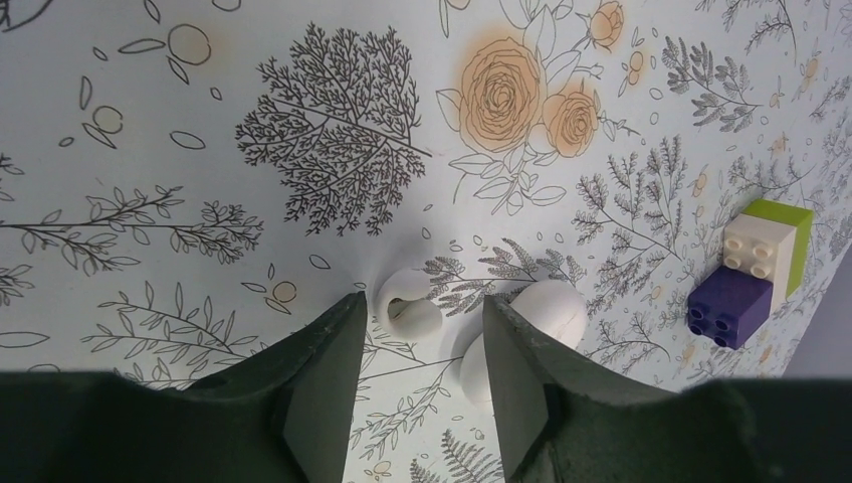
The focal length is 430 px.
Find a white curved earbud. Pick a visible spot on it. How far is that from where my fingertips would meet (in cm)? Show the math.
Where the fingertips would meet: at (421, 300), depth ≈ 14.9 cm
White curved earbud: at (415, 322), depth ≈ 16.0 cm
Ahead = object depth - fingertip depth = 16.0 - 14.9 = 1.1 cm
Right of the fingertips ≈ -0.2 cm
Down from the fingertips ≈ 1.0 cm
Distance = √(ahead² + right² + down²) = √(1.1² + (-0.2)² + 1.0²) = 1.5 cm
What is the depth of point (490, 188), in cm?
16.6
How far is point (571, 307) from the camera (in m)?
0.182
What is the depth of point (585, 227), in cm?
20.5
